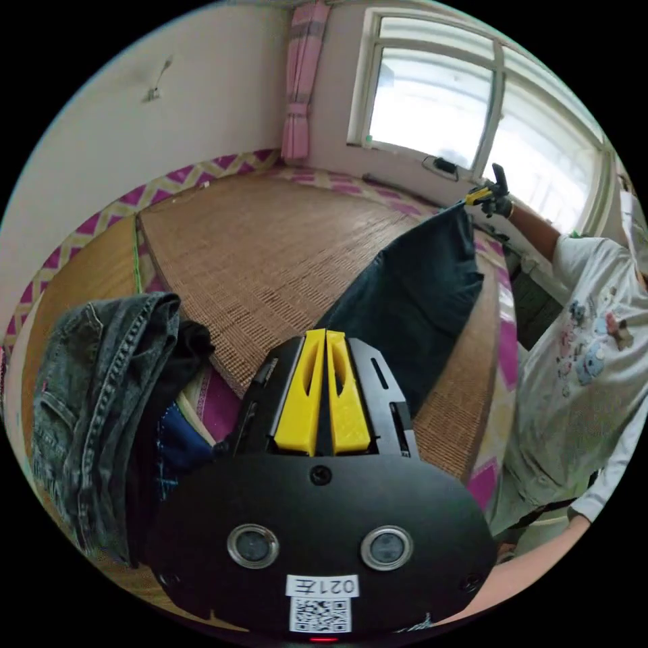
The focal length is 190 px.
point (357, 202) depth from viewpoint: 72.3 centimetres.
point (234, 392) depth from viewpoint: 23.2 centimetres.
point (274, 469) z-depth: 4.7 centimetres.
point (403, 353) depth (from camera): 28.6 centimetres.
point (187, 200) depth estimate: 73.6 centimetres.
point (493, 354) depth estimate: 31.0 centimetres.
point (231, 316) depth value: 29.9 centimetres.
